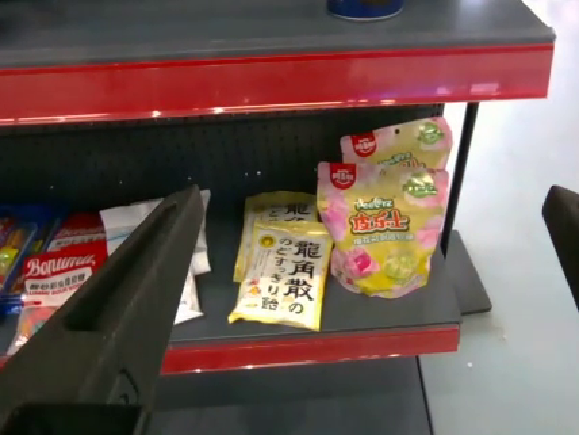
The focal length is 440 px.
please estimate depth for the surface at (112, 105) Looks like 0.342 m.
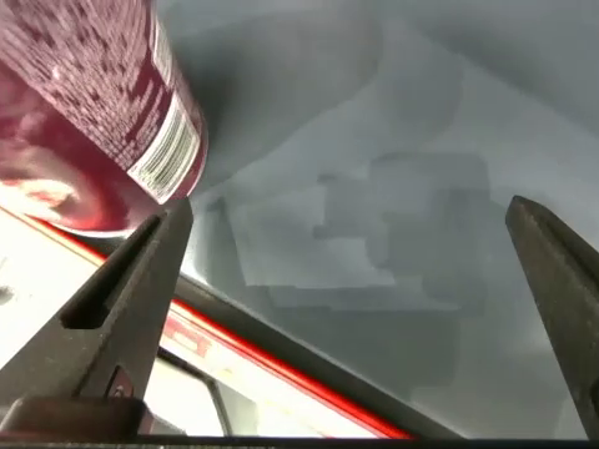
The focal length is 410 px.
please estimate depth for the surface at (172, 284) Looks like 0.114 m.
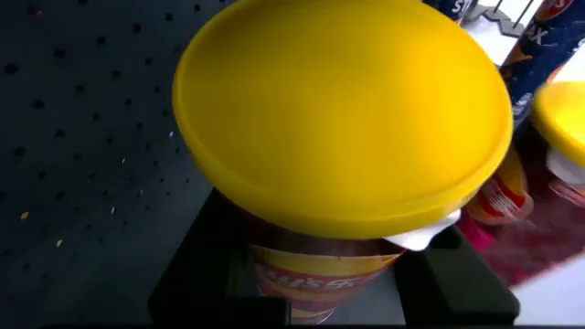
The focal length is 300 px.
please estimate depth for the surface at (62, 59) Looks like 0.205 m.
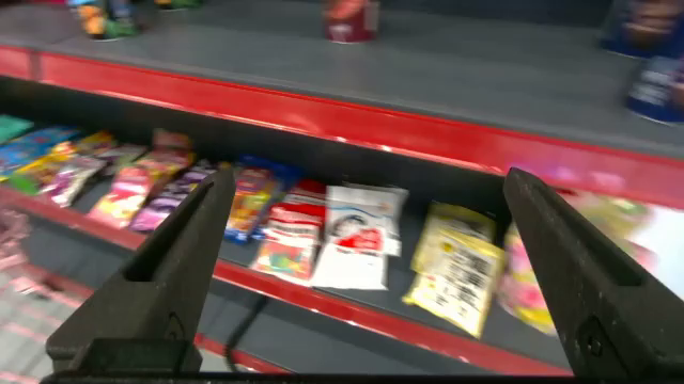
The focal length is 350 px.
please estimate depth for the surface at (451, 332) Looks like 0.598 m.
